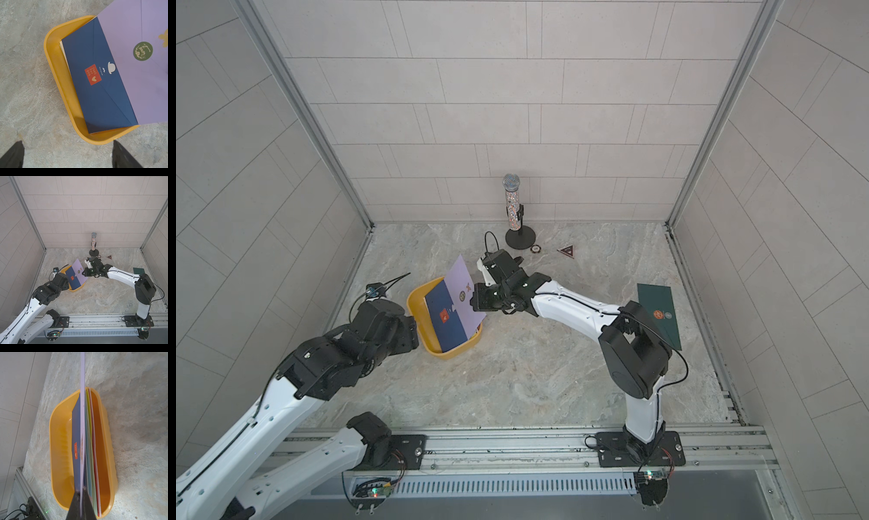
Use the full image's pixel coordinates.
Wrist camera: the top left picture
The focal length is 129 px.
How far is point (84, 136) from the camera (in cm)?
23.8
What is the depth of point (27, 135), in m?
0.281
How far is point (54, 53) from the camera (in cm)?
32.1
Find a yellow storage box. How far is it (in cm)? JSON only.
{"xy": [58, 80], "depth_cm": 27.3}
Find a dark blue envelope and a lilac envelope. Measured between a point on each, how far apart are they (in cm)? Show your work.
Dark blue envelope: pixel (94, 92), depth ≈ 29.0 cm
Lilac envelope: pixel (148, 47), depth ≈ 22.1 cm
Gap across the image ≈ 11.3 cm
Depth gap = 29.0 - 22.1 = 6.9 cm
Total distance = sqrt(gap across the image^2 + depth gap^2) = sqrt(11.3^2 + 6.9^2) = 13.2 cm
